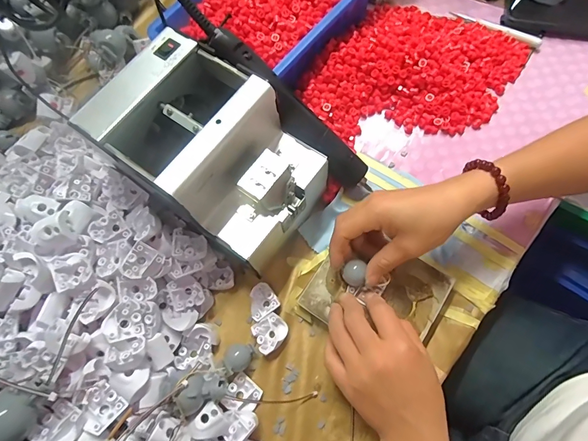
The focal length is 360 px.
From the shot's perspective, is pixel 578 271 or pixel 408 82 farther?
pixel 578 271

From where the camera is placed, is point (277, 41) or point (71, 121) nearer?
point (71, 121)

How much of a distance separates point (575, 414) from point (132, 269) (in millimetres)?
431

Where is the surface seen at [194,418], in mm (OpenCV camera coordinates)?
(-85, 168, 306)

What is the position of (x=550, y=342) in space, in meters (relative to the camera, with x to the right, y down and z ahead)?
(0.283, 0.135, 0.398)

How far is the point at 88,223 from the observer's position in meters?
0.343

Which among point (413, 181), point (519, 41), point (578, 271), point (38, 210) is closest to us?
point (38, 210)

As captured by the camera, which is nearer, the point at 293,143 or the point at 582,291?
the point at 293,143

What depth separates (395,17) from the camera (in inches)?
19.39

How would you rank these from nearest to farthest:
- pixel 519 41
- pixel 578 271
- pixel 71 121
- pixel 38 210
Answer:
pixel 71 121, pixel 38 210, pixel 519 41, pixel 578 271

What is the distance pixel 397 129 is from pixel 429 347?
25.1 centimetres

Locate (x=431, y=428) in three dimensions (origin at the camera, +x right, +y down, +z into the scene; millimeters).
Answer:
(101, 152, 264)

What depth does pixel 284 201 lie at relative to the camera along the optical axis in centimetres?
33.2

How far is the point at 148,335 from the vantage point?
12.74 inches

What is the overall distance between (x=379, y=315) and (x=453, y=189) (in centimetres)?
11.9

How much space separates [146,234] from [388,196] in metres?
0.218

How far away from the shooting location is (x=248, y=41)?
1.401 ft

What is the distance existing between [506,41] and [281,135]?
33.2cm

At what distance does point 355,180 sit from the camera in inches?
15.12

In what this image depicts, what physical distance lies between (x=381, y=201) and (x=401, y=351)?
0.118 m

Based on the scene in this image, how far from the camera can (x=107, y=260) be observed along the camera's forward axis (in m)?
0.338

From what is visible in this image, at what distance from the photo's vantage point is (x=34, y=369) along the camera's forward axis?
290 millimetres

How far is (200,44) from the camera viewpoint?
0.320m
